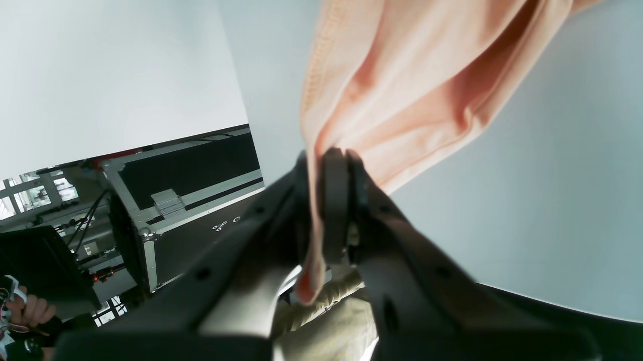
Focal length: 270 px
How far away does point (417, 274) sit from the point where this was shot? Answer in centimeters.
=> 6.2 cm
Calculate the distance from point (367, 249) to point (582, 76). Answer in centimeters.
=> 14.9 cm
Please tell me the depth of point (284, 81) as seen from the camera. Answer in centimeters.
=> 29.3 cm
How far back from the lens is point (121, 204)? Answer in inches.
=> 32.9 in
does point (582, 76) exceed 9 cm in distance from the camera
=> yes
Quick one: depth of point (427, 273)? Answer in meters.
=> 0.062 m
